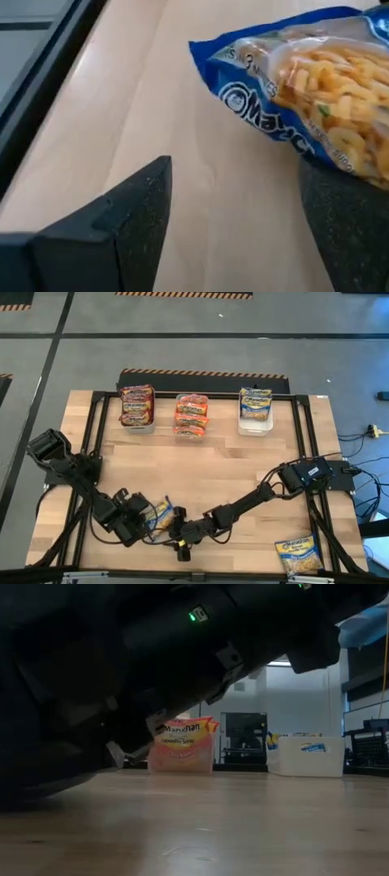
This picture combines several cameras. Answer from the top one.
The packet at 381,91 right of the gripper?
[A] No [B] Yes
B
